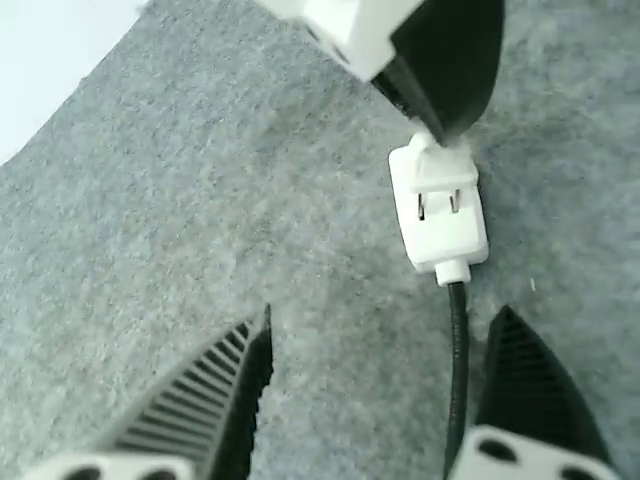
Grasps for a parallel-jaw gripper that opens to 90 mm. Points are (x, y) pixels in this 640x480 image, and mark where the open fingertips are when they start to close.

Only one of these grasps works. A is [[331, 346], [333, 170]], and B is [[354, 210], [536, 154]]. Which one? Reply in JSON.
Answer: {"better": "B", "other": "misses"}

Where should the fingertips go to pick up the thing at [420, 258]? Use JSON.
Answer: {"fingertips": [[364, 220], [536, 224]]}

